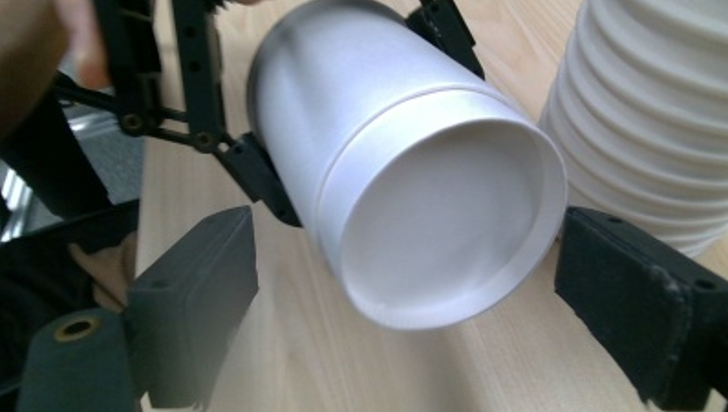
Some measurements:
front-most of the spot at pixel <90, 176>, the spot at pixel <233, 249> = the spot at pixel <233, 249>
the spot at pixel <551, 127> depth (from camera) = 16.5 cm
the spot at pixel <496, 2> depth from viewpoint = 29.5 cm
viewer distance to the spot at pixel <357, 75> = 9.5 cm
